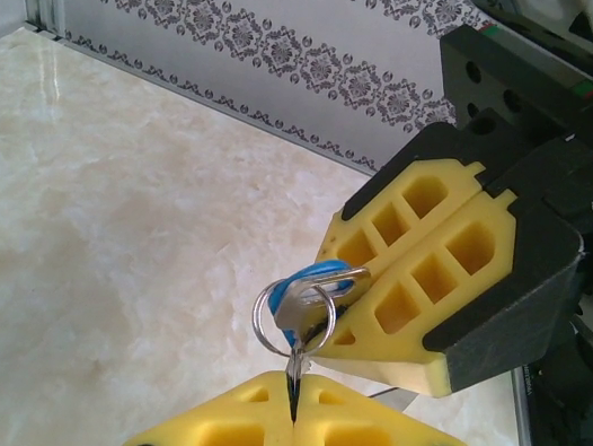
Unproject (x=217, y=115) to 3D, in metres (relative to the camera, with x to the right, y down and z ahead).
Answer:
(-0.107, -0.144, 0.600)

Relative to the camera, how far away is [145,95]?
58.3 cm

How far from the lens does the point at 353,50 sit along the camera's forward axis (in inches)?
23.70

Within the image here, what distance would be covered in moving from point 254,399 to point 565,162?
82 mm

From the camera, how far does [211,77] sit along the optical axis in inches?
26.76

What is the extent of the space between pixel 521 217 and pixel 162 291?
341 millimetres

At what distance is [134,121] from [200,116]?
0.282ft

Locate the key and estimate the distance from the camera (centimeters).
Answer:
(320, 271), 10.4 centimeters

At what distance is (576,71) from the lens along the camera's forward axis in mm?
110

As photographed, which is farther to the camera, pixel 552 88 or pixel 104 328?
pixel 104 328

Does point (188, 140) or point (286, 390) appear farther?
point (188, 140)

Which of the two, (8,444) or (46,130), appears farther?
(46,130)

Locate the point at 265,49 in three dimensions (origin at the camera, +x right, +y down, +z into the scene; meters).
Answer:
(-0.044, -0.245, 0.632)

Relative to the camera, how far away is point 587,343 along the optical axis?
15.29 inches

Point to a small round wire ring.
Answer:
(266, 324)

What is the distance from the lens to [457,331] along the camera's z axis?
9.6 centimetres

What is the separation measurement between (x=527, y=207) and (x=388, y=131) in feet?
1.924

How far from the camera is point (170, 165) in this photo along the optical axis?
0.505 meters

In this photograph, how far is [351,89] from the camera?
0.637 m
